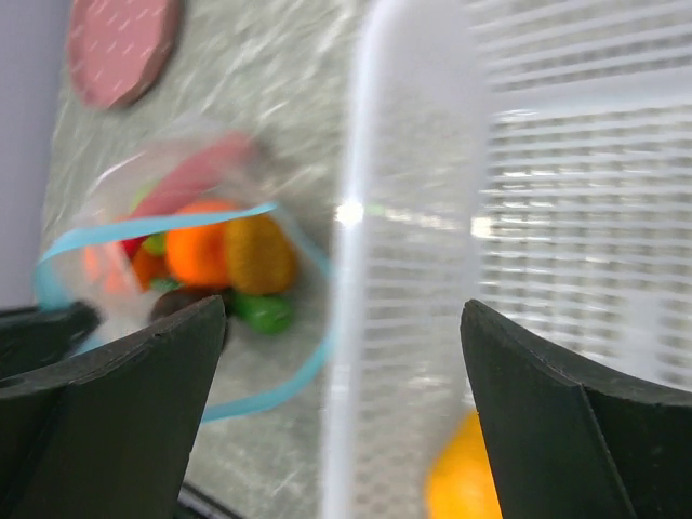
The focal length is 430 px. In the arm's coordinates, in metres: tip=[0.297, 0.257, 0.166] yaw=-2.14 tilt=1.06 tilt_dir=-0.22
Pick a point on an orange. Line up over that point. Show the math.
Orange: pixel (460, 486)
Where the gripper would land: (470, 301)
Gap right in the picture ≈ 0.010 m, after correcting for the viewing angle (in raw pixels, the point is left of the landing spot)
Gap up in the picture ≈ -0.093 m
Picture right, in the arm's axes = (cos(yaw), sin(yaw)) = (cos(-2.14), sin(-2.14)) = (-0.539, -0.842)
Picture up, in the arm's axes = (-sin(yaw), cos(yaw)) = (0.842, -0.539)
Move = gap right × picture right + gap up × picture up = 0.010 × (-0.539, -0.842) + (-0.093) × (0.842, -0.539) = (-0.084, 0.042) m
Target = tip + move = (0.297, 0.257) + (-0.084, 0.042) = (0.213, 0.299) m
Length of the move = √((-0.084)² + 0.042²) = 0.094 m
Lined up already (within 0.02 m)? 0.094 ≥ 0.02, so no
